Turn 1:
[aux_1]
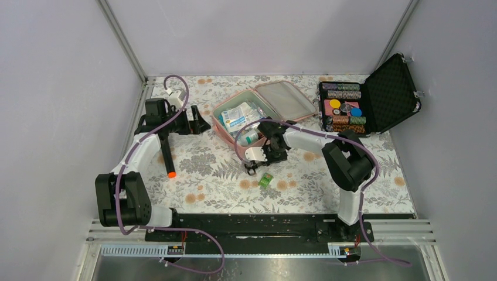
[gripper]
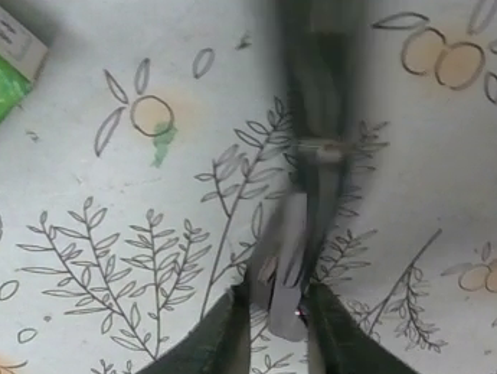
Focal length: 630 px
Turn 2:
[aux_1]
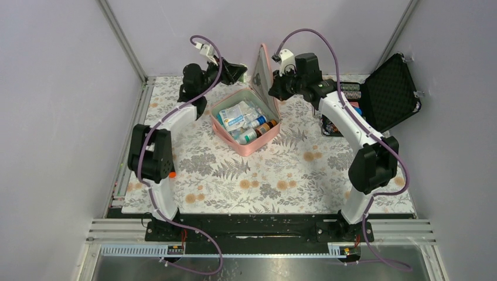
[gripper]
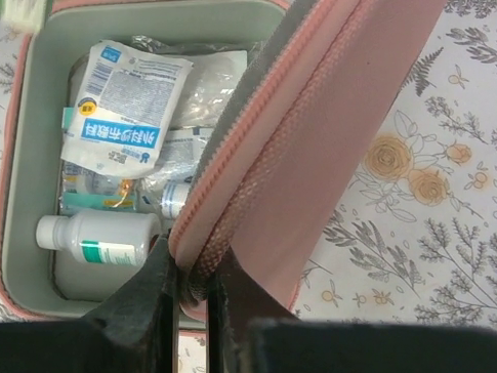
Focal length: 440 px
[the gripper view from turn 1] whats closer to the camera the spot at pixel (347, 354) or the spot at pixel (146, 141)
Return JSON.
{"answer": "spot at pixel (347, 354)"}

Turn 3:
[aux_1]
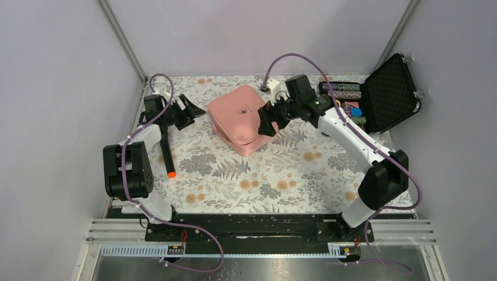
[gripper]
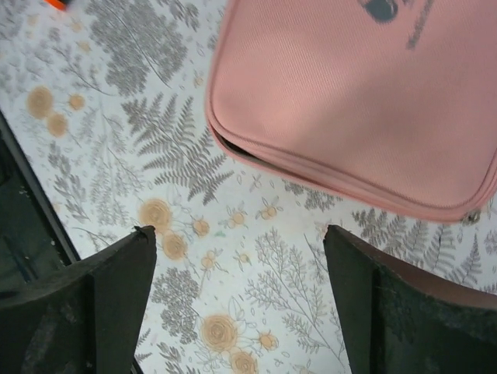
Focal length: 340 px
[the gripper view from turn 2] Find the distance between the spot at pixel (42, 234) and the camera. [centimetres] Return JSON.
{"answer_cm": 35.4}

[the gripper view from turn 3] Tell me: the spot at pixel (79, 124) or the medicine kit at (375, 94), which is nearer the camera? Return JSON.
{"answer": "medicine kit at (375, 94)"}

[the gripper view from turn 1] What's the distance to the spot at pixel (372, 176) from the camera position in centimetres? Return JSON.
{"answer_cm": 13.1}

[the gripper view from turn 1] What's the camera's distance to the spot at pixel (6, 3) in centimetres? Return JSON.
{"answer_cm": 10.6}

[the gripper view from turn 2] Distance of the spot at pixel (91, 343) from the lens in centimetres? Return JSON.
{"answer_cm": 3.2}

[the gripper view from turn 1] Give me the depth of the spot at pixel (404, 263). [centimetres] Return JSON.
{"answer_cm": 14.6}

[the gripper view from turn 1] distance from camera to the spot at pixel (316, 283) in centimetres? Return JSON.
{"answer_cm": 14.2}

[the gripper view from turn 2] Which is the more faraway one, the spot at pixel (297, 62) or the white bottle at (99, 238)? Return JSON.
{"answer": "white bottle at (99, 238)"}

